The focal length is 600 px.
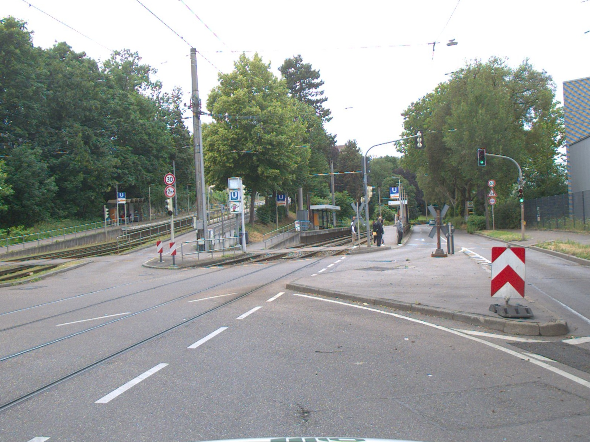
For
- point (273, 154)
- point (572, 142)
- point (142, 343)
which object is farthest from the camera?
point (572, 142)

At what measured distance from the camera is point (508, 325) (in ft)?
28.0

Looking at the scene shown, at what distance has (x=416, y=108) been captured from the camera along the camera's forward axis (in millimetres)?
74941

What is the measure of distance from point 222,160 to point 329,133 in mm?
32881

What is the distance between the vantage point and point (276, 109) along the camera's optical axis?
1805 inches

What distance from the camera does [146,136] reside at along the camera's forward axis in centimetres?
6928

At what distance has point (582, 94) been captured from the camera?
53.0m

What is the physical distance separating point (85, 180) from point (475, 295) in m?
53.4

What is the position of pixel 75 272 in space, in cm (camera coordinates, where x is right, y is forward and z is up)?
(-915, 2462, -202)

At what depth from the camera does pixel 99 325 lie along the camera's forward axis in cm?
1001

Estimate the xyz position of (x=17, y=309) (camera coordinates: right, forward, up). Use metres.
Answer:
(-6.13, 13.10, -1.87)

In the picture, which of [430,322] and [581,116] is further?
[581,116]

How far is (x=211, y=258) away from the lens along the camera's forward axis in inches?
1178

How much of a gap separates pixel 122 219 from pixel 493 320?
62826 mm

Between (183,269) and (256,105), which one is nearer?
(183,269)

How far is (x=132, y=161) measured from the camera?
67180mm

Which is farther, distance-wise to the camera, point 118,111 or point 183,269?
point 118,111

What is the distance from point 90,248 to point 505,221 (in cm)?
4374

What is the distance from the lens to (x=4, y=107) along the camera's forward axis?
5071 cm

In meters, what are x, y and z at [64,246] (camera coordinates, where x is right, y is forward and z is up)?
(-17.60, 45.28, -1.86)

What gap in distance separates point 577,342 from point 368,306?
12.8 feet

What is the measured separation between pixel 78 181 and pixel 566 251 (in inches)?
1757

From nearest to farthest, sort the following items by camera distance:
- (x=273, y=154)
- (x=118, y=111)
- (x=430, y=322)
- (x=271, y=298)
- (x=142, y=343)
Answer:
(x=142, y=343) < (x=430, y=322) < (x=271, y=298) < (x=273, y=154) < (x=118, y=111)
